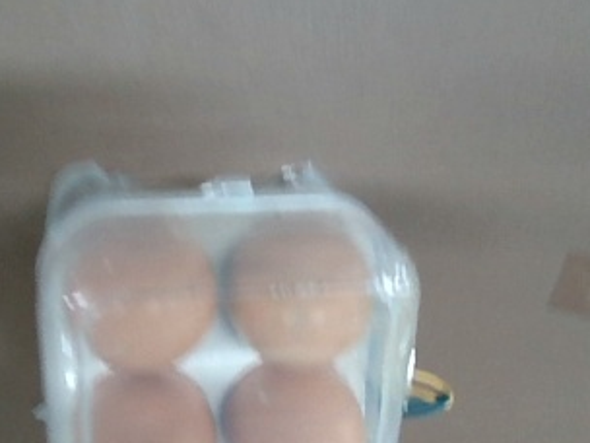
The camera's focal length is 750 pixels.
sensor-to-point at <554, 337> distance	29.6 cm
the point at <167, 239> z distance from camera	20.2 cm
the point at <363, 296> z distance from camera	20.6 cm
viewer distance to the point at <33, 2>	21.7 cm
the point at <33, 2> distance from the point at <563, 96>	17.7 cm
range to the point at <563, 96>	27.0 cm
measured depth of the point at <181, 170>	24.0 cm
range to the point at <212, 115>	23.9 cm
